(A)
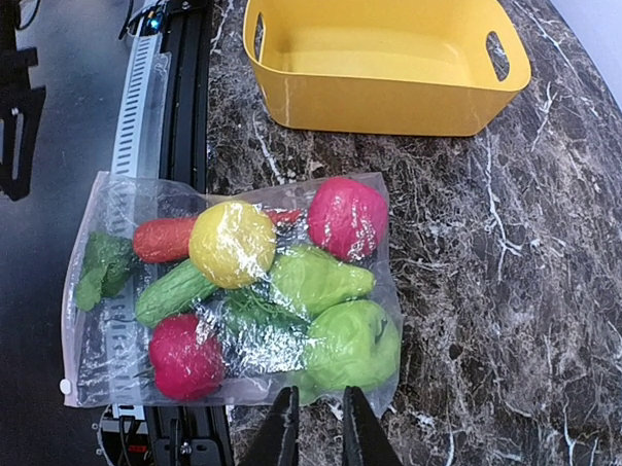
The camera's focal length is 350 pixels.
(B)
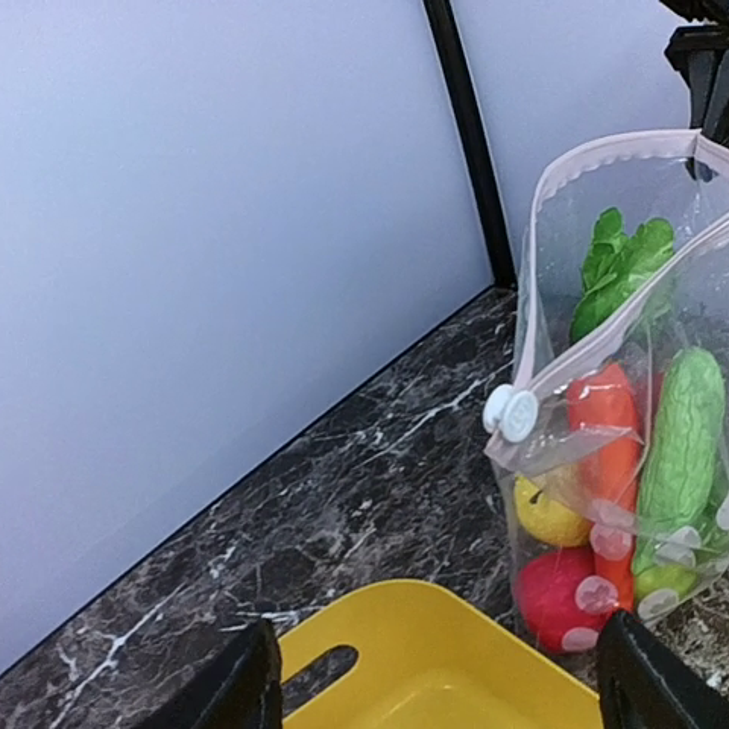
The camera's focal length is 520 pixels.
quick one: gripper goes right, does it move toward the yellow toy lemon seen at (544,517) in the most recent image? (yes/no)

Yes

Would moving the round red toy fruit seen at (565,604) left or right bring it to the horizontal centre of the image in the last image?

left

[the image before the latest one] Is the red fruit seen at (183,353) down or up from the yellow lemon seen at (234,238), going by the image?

down

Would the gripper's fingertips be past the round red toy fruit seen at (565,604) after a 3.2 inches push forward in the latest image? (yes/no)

No

